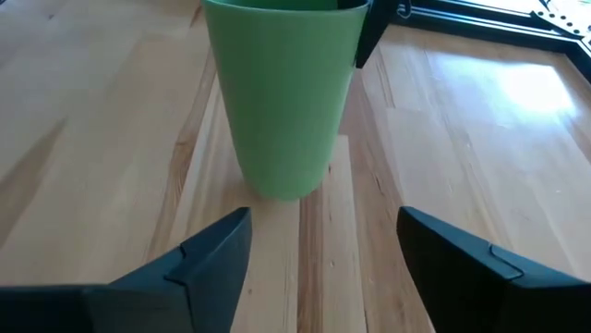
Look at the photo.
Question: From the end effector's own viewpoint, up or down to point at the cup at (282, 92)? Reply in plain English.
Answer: I'd say up.

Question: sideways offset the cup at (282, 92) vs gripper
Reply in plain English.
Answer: It's 0.020 m to the left.

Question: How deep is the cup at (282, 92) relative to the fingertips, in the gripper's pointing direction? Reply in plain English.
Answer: Around 0.059 m forward.

